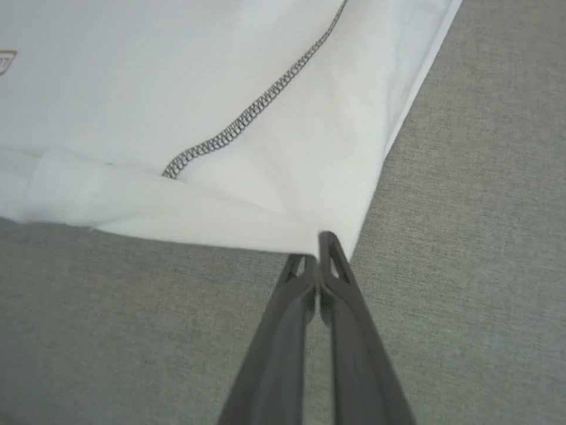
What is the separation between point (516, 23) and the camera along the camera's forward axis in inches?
6.54

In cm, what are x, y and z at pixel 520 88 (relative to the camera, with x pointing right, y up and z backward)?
(14.4, 7.5, -16.1)

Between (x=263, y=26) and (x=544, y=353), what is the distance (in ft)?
0.805

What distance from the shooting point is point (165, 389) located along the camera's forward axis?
169 millimetres

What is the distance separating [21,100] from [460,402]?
1.056 ft

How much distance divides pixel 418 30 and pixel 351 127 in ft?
0.255

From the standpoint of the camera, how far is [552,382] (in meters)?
0.131

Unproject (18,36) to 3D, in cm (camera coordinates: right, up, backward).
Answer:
(-18.9, 12.6, -20.8)

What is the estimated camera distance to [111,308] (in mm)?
183

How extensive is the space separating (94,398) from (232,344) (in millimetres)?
91

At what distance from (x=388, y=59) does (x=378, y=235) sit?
0.319 feet

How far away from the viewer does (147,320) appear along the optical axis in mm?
178

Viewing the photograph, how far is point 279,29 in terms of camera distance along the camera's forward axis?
0.180 metres

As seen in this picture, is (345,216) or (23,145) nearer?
(345,216)

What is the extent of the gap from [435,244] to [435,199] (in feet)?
0.086

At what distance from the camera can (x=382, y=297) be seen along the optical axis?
15.3 centimetres

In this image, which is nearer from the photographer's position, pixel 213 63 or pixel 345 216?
pixel 345 216

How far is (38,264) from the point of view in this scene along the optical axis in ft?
0.650

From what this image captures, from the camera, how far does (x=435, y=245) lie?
15.4 cm

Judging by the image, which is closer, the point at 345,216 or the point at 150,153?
the point at 345,216

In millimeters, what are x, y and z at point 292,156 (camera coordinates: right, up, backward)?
(6, 30, -155)
